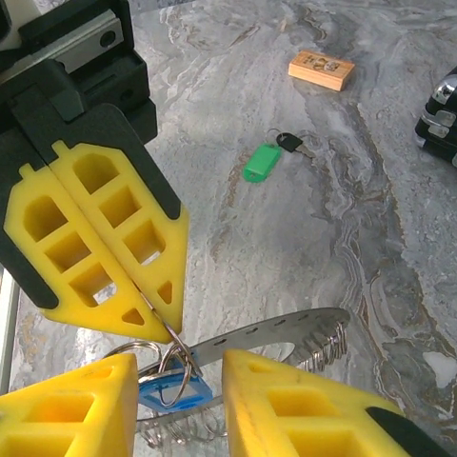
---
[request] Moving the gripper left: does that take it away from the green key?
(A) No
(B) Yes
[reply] B
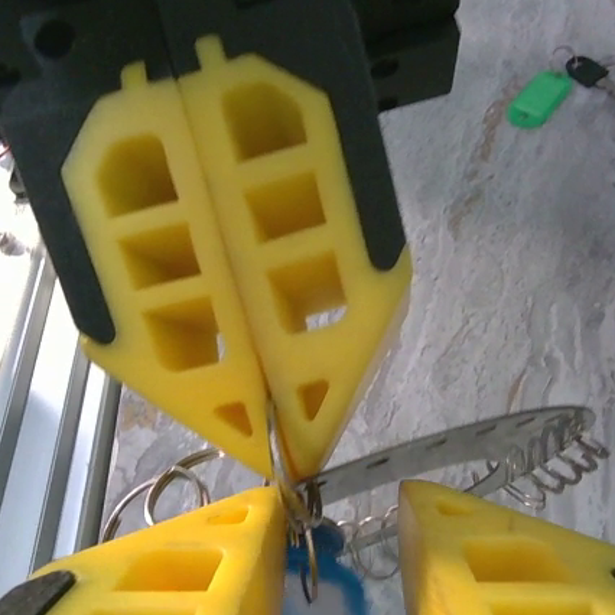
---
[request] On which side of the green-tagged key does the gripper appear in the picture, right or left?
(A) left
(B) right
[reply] A
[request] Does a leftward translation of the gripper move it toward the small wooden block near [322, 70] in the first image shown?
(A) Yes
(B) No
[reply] B
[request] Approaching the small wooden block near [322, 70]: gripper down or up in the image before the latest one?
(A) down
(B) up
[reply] B
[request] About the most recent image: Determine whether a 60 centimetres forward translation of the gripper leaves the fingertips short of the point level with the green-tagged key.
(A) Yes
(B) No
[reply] B
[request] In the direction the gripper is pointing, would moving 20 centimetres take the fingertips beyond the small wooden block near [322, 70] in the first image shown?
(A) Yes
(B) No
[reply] B
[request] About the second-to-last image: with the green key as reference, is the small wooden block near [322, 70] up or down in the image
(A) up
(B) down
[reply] A
